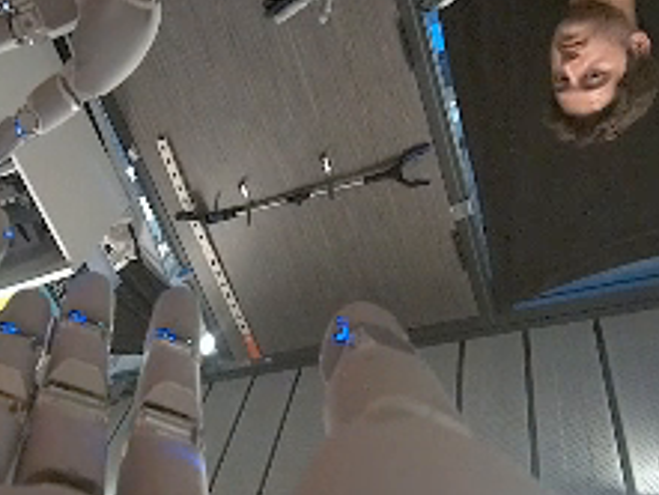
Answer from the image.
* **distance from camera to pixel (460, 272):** 6.8 feet
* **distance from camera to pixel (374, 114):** 6.2 feet
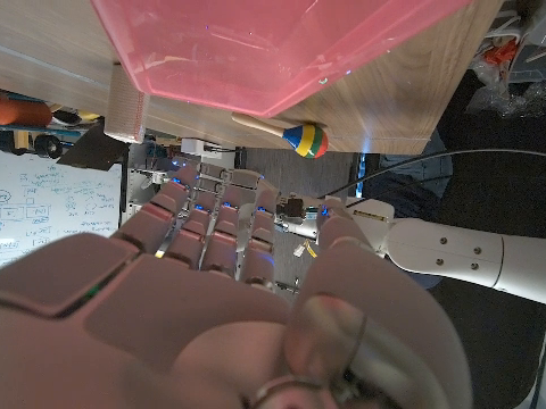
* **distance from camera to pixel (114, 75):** 1.0 feet
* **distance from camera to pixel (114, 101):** 0.9 feet
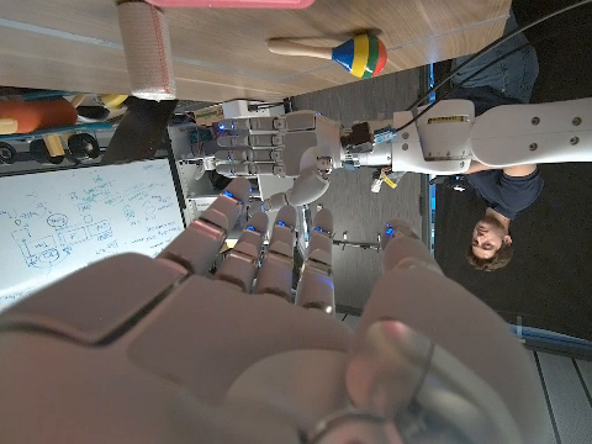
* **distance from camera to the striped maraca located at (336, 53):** 1.4 feet
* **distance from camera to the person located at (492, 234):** 4.0 feet
